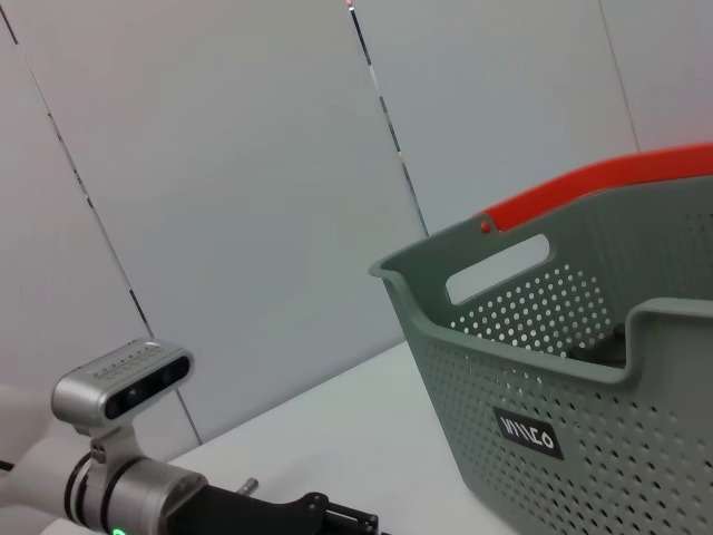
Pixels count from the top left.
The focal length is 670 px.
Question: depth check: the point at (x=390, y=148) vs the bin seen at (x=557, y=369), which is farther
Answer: The point at (x=390, y=148)

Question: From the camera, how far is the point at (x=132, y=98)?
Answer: Approximately 80.3cm

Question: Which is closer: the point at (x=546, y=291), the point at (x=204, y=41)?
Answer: The point at (x=546, y=291)

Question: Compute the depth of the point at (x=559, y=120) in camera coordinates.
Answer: Approximately 66.9cm

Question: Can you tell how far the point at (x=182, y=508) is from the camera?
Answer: Approximately 42.3cm

